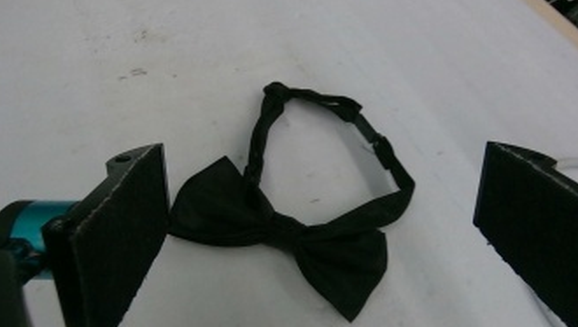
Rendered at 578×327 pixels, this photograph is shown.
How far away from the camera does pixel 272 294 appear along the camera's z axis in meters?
0.171

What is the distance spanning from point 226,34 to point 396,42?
12.5 cm

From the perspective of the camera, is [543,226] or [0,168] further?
[0,168]

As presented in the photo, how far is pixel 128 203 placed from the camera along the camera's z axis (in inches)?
3.00

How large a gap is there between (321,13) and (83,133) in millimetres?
185

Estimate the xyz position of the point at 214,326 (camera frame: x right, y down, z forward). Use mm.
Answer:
(-31, 68, 160)

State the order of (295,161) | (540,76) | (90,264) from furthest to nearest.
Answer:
(540,76), (295,161), (90,264)

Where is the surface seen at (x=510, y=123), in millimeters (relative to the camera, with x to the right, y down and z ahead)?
(149, -27, 257)

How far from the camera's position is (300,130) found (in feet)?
0.725

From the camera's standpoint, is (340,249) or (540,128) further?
(540,128)

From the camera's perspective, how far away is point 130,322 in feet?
0.507

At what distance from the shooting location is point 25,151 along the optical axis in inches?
7.20

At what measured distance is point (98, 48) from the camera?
22.4 centimetres

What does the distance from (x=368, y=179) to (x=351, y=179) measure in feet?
0.034

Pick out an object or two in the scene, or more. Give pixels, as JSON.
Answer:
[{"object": "black bow tie", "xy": [295, 236]}]

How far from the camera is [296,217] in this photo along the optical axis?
192 mm

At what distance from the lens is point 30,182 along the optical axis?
0.176 meters

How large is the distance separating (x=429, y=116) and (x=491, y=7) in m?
0.159
